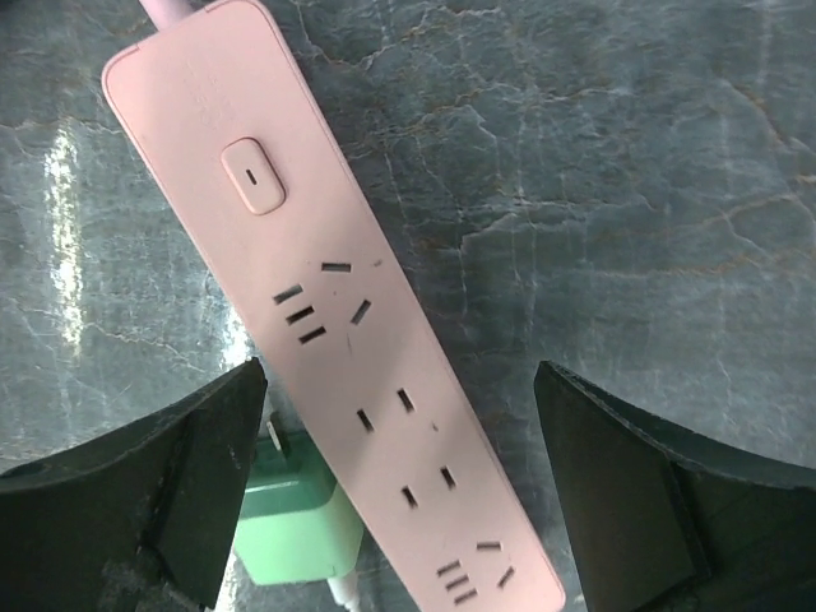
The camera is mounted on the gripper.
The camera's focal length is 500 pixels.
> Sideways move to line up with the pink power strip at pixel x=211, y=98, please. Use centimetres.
Something like 4.5cm left.
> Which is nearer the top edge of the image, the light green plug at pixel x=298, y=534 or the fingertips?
The fingertips are closer to the top edge than the light green plug at pixel x=298, y=534.
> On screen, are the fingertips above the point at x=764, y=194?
No.
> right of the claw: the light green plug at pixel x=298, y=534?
No
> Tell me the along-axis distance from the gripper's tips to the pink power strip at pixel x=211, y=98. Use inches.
The pink power strip at pixel x=211, y=98 is 1.4in ahead.
